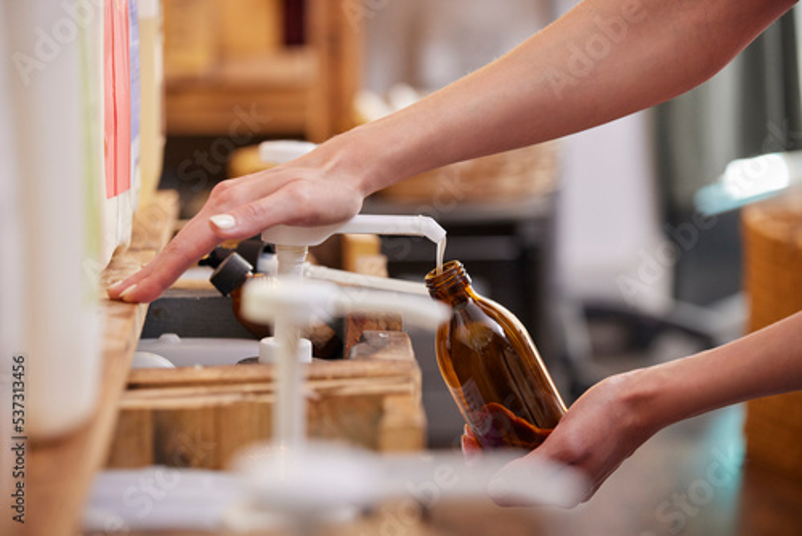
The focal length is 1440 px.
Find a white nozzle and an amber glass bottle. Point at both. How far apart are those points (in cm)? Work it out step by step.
White nozzle: at (356, 228), depth: about 116.9 cm
Amber glass bottle: at (493, 366), depth: about 119.8 cm
Offset in the image plane: about 16.0 cm
Depth offset = 119.8 - 116.9 = 2.9 cm
Distance = sqrt(offset in the image plane^2 + depth offset^2) = sqrt(16.0^2 + 2.9^2) = 16.3 cm
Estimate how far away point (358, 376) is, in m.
1.08
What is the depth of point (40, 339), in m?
0.89
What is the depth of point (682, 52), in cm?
134.7
